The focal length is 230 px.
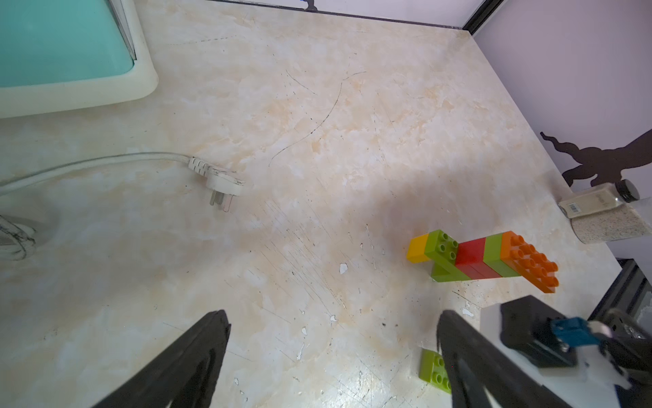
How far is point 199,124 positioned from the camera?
29.0 centimetres

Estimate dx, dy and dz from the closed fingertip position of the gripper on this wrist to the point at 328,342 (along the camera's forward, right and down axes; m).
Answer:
(0.161, 0.001, 0.104)

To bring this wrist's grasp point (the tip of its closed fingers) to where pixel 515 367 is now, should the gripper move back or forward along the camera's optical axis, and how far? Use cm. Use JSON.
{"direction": "back", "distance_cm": 3.2}

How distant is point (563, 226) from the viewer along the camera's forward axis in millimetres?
504

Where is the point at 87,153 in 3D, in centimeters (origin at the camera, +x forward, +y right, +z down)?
(23.6, -25.1, -4.1)

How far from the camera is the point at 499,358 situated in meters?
0.066

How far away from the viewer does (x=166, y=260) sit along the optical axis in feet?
0.751

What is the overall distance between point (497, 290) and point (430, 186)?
0.623 ft

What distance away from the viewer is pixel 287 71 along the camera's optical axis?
1.227 feet

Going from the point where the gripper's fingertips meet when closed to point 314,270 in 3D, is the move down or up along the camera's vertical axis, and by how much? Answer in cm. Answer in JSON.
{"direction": "down", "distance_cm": 3.5}

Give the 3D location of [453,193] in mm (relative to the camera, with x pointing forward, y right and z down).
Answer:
(415, 229, -4)

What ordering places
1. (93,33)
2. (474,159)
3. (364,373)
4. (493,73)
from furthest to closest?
(493,73), (474,159), (364,373), (93,33)

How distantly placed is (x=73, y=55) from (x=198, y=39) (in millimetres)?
164

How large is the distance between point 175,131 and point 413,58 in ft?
1.674

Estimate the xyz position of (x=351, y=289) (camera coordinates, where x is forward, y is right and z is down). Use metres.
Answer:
(0.286, 0.030, 0.110)

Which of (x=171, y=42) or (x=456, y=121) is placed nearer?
(x=171, y=42)

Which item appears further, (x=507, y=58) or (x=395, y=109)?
(x=507, y=58)

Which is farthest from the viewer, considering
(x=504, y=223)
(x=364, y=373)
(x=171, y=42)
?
(x=504, y=223)

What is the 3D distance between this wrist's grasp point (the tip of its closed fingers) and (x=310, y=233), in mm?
199

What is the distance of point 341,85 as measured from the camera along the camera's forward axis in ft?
1.341

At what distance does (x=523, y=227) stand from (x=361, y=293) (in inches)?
15.31

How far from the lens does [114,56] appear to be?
22.5 cm

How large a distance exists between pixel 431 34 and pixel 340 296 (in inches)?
25.86

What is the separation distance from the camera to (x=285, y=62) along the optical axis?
0.381 m

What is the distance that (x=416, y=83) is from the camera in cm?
49.5

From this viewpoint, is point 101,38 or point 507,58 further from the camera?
point 507,58

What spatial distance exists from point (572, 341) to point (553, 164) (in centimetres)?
60.8
